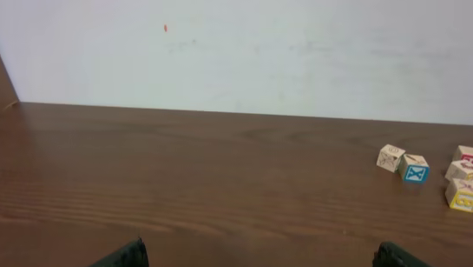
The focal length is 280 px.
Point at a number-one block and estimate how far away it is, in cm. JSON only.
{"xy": [414, 166], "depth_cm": 40.3}
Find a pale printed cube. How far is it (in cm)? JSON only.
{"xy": [463, 194], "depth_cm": 35.4}
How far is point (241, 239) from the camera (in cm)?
31.1
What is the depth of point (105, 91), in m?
0.62
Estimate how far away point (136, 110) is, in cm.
61.5
